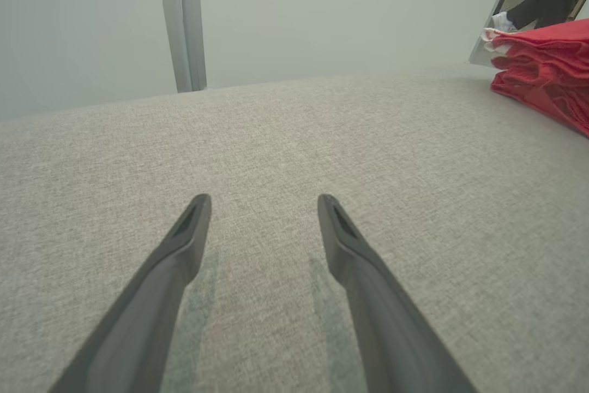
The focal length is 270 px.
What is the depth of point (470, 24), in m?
0.830
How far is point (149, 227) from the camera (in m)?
0.134
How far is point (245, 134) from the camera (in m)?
0.207
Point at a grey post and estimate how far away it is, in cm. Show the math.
Location: (186, 44)
Opposite edges: (170, 46), (203, 44)
Span in the image = sqrt((203 - 170)^2 + (46 - 44)^2) = 33 px
Actual span ≈ 6.8 cm
Distance from the camera = focal length * actual span / span in the image = 270 * 6.8 / 33 = 55.6 cm
